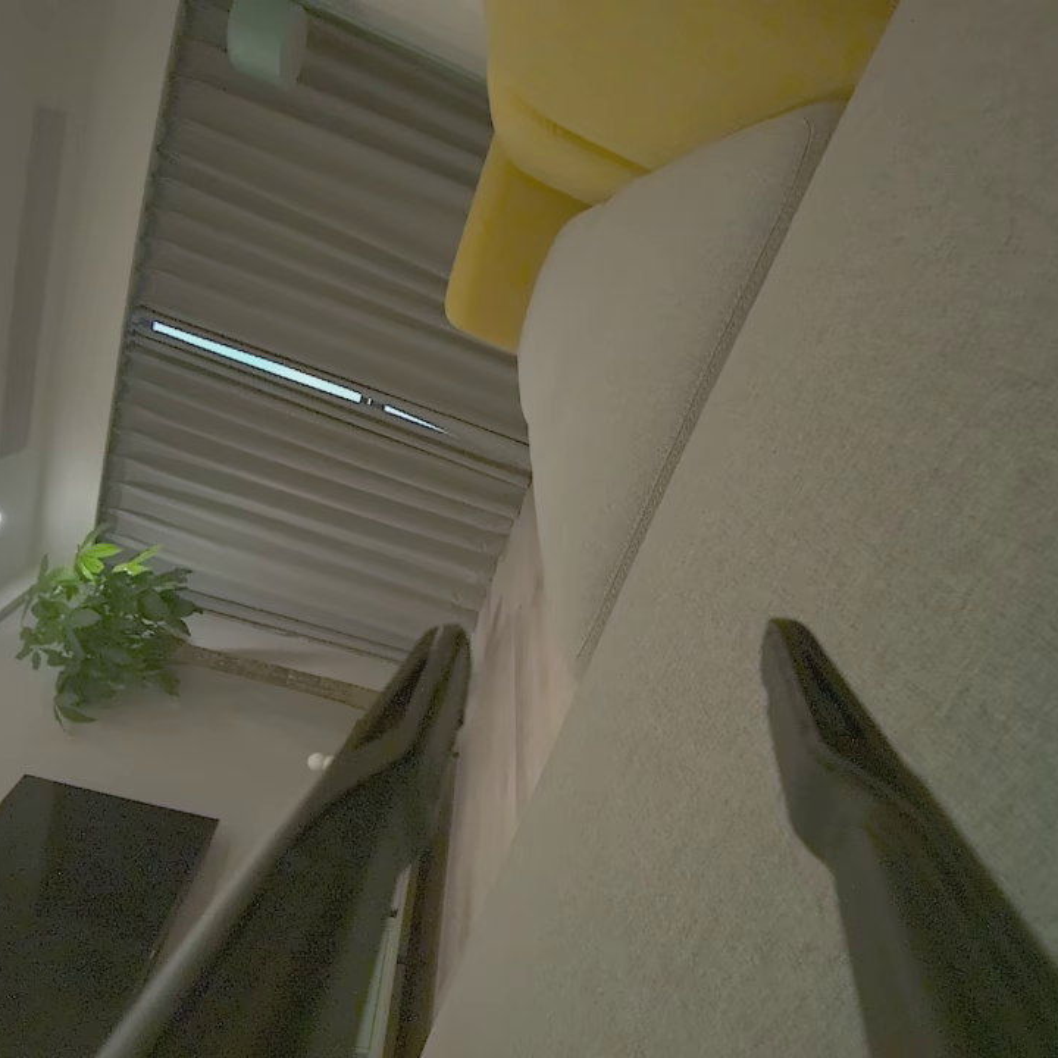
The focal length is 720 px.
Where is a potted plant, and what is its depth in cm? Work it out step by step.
Pixel: (106, 626)
Endpoints: (39, 669), (187, 577)
Size in pixels = √((187 − 39)² + (669 − 577)²) = 174 px
Real size ≈ 76.4 cm
Distance from the camera = focal length × real size / size in pixels = 720 × 76.4 / 174 = 316.1 cm
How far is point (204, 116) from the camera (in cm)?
305.3
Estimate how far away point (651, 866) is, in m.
0.283
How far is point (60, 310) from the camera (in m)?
3.224
